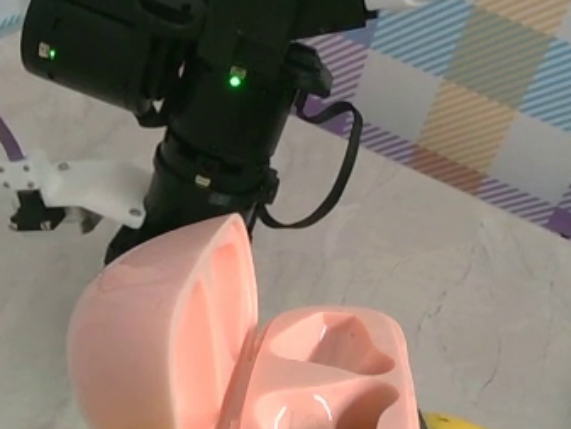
estimated depth of the surface at (305, 168) - 669mm.
the surface at (58, 185) or the surface at (165, 299) in front - The surface at (165, 299).
the open pink case at pixel (324, 424) depth value - 76mm.
the surface at (409, 226) or the surface at (290, 324) nearer camera - The surface at (290, 324).
farther from viewpoint the surface at (277, 251) vs the surface at (170, 50) - The surface at (277, 251).
